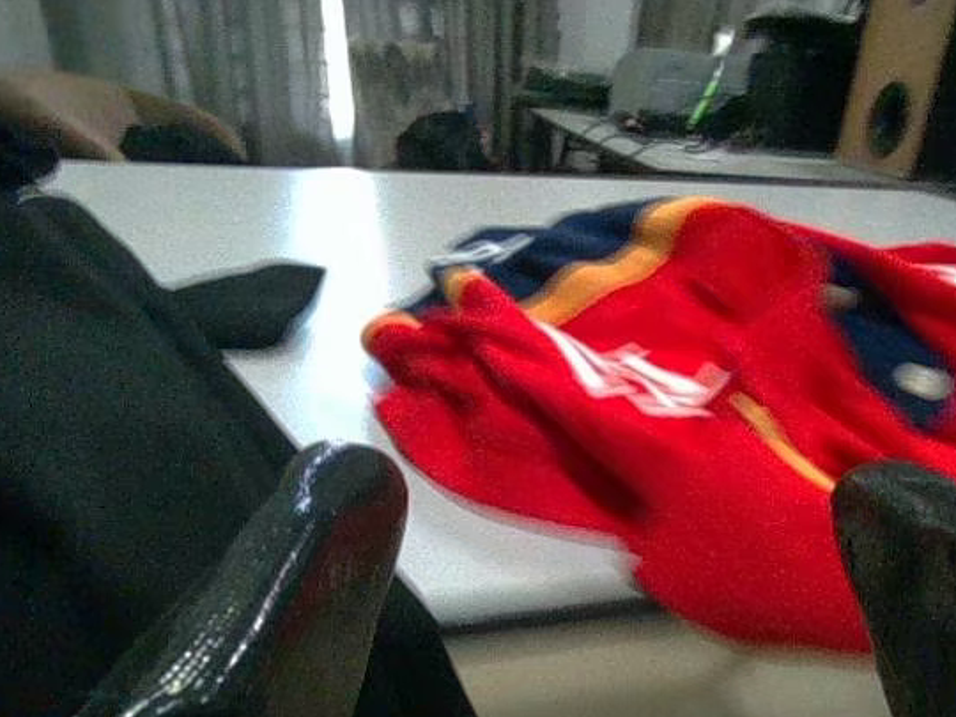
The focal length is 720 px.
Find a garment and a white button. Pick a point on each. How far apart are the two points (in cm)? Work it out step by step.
Garment: at (586, 420), depth: about 20.5 cm
White button: at (921, 381), depth: about 28.7 cm
Difference in the image plane: about 13.8 cm
Depth difference = 28.7 - 20.5 = 8.2 cm
Distance = sqrt(difference in the image plane^2 + depth difference^2) = sqrt(13.8^2 + 8.2^2) = 16.1 cm
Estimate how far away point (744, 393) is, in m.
0.212
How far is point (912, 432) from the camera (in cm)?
27.2
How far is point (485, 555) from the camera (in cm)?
19.8
